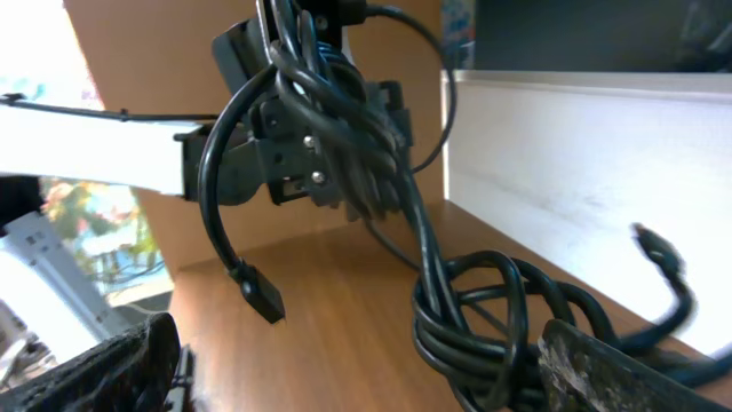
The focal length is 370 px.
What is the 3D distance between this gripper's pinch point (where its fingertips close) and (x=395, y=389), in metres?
0.524

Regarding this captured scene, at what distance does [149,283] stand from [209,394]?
2417mm

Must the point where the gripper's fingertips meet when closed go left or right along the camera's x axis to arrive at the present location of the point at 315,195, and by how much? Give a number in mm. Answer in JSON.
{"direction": "left", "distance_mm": 29}

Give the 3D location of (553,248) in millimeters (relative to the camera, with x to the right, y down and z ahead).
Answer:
(407, 96, 795)

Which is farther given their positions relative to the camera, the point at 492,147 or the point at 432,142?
the point at 432,142

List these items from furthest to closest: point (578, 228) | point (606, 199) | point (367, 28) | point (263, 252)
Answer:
point (263, 252) > point (367, 28) > point (578, 228) > point (606, 199)

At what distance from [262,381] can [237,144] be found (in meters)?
0.458

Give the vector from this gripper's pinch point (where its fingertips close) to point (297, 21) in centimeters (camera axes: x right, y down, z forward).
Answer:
(-2.2, -9.7, 3.0)

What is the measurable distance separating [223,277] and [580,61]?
99.7cm

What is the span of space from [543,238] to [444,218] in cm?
30.9

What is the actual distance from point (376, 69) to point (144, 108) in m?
0.563

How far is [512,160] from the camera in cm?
86.0

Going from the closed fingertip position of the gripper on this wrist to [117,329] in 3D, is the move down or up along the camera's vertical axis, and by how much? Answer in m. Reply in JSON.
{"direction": "down", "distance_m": 0.108}

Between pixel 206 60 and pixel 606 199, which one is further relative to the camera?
pixel 206 60

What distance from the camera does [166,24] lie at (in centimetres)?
78.5

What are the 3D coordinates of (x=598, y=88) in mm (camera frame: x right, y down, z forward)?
(395, -194, 618)

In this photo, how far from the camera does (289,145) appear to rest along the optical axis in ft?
0.747

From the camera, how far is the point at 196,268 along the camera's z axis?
96.8 cm

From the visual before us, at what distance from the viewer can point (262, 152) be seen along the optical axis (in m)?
0.231

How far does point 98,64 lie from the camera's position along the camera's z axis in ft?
2.527

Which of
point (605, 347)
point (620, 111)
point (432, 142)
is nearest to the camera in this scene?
point (605, 347)

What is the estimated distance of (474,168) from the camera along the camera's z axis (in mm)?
1014

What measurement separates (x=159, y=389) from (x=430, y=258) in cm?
9.5

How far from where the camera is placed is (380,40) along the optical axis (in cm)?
95.1

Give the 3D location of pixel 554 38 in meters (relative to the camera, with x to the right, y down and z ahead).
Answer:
(0.473, -0.412, 0.915)

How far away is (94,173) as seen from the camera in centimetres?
31.5

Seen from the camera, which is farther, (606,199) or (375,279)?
(375,279)
